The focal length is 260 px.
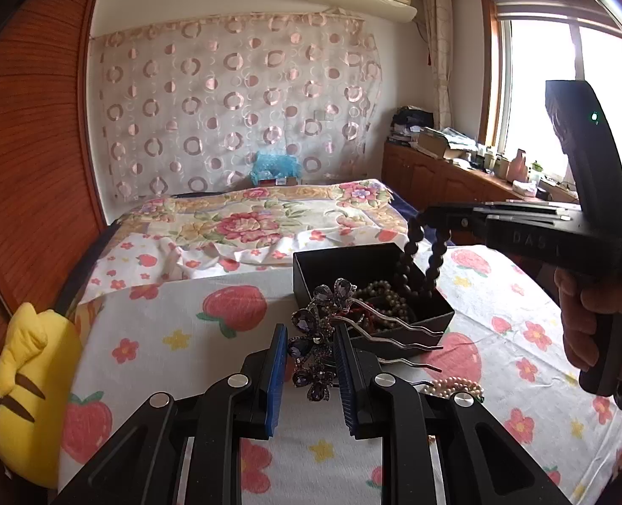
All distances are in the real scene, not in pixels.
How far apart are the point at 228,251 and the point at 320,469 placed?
80.6 cm

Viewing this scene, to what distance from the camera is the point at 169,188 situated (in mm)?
1836

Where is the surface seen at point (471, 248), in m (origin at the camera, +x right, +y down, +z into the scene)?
(0.303, -0.010, 0.428)

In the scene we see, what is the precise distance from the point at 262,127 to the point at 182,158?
2.180 feet

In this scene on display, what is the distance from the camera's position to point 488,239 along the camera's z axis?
0.119 meters

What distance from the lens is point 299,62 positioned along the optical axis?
1.616 metres

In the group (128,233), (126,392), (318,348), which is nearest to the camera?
(318,348)

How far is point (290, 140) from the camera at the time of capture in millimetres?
1967

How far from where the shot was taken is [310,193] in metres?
1.371

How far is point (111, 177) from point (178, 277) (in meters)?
1.671

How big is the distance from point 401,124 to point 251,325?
222.5 cm

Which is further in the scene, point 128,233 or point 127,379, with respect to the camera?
point 128,233

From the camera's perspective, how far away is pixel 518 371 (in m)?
0.202

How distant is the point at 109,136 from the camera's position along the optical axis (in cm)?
142.7

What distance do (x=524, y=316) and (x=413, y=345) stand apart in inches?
8.75

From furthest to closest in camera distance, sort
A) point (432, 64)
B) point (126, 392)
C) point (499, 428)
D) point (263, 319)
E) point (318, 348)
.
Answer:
1. point (432, 64)
2. point (263, 319)
3. point (126, 392)
4. point (318, 348)
5. point (499, 428)

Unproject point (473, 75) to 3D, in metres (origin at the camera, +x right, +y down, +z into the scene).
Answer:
(1.267, -1.418, 1.399)

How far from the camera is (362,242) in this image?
89.3 centimetres

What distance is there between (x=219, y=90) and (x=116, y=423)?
203.9cm

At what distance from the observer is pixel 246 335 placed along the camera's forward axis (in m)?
0.254

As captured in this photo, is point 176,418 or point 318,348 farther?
point 318,348

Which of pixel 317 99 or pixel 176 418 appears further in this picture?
pixel 317 99

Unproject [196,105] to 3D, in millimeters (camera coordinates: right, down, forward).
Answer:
(-843, -1104, 1580)
